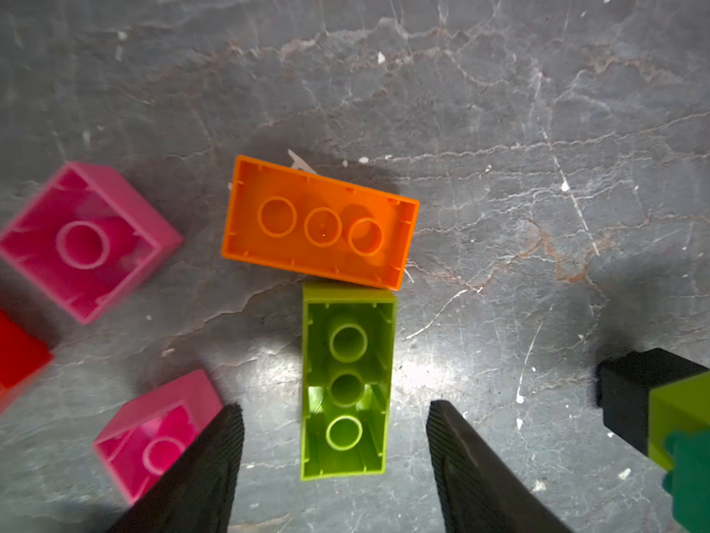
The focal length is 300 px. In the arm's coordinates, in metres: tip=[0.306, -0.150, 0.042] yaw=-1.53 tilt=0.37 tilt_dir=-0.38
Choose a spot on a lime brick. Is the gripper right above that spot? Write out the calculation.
Lime brick: at (345, 383)
Spot straight below the gripper: (332, 403)
Gap right in the picture ≈ 0.005 m
Gap up in the picture ≈ 0.006 m
Picture right, in the arm's axes = (cos(yaw), sin(yaw)) = (cos(-1.53), sin(-1.53)) = (0.041, -0.999)
Picture up, in the arm's axes = (-sin(yaw), cos(yaw)) = (0.999, 0.041)
Move = gap right × picture right + gap up × picture up = 0.005 × (0.041, -0.999) + 0.006 × (0.999, 0.041) = (0.006, -0.005) m
Target = tip + move = (0.306, -0.150) + (0.006, -0.005) = (0.312, -0.155) m
Length of the move = √(0.006² + (-0.005)²) = 0.008 m
Lined up (within 0.02 m)? 0.008 < 0.02, so yes
